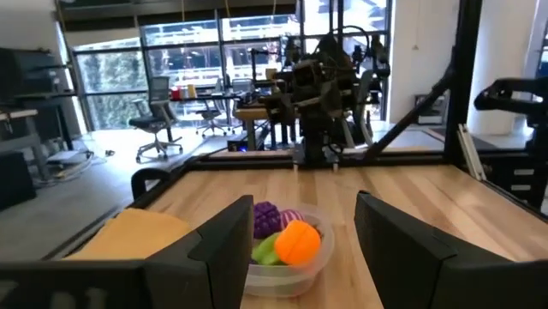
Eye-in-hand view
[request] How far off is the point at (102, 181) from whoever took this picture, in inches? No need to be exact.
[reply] About 131 in
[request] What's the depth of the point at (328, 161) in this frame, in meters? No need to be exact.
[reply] About 0.76 m
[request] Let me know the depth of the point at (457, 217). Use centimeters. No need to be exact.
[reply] About 48 cm
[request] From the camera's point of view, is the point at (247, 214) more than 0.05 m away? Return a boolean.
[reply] True
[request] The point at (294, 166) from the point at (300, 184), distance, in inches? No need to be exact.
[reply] About 4 in
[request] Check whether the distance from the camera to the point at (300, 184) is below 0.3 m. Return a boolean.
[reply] False
